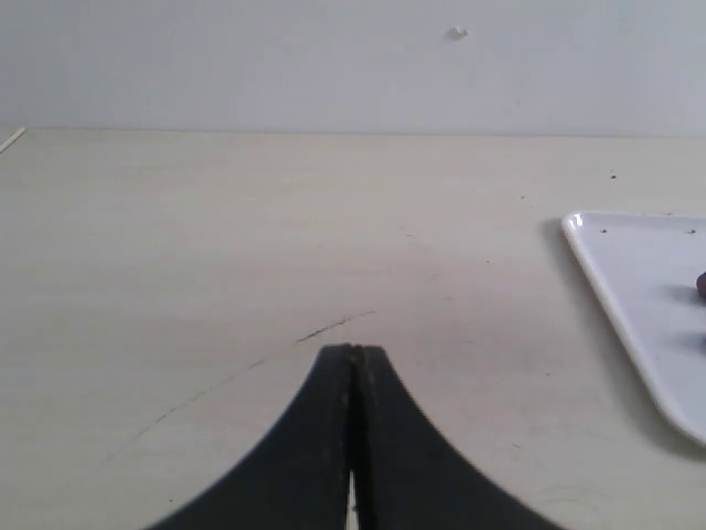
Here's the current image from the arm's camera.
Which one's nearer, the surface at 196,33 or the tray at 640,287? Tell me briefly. Closer: the tray at 640,287
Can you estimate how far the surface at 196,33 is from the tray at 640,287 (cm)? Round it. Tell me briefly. Around 52cm.
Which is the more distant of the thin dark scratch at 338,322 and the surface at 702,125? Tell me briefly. Probably the surface at 702,125.
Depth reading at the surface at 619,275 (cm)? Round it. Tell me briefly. 45cm, roughly.
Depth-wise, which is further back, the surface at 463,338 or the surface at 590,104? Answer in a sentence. It would be the surface at 590,104.
